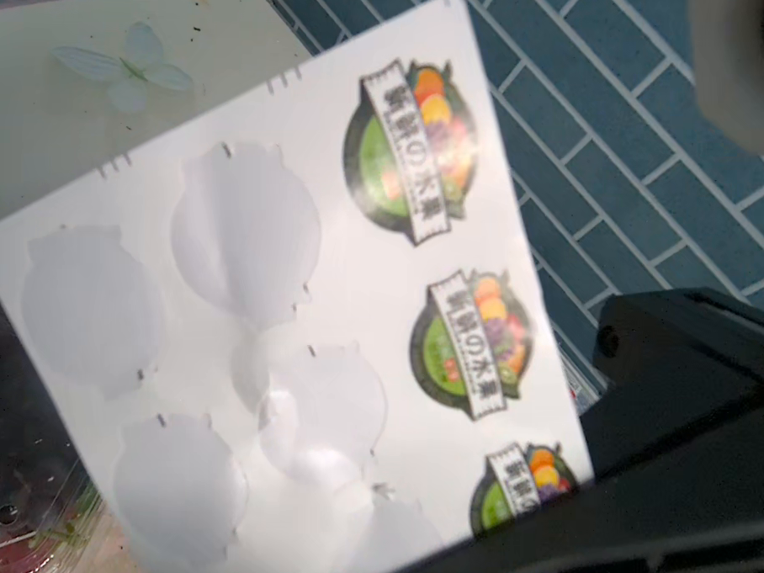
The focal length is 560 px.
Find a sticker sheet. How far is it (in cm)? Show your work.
Pixel: (272, 296)
Opposite edges: (126, 530), (546, 316)
Size in pixels = √((546 - 126)² + (530 - 316)²) = 471 px
Physical size ≈ 7.6 cm
Depth = focal length · physical size / size in pixels = 560 · 7.6 / 471 = 9.0 cm
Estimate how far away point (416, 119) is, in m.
0.080
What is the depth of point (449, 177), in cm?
8.2
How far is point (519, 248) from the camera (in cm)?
8.6
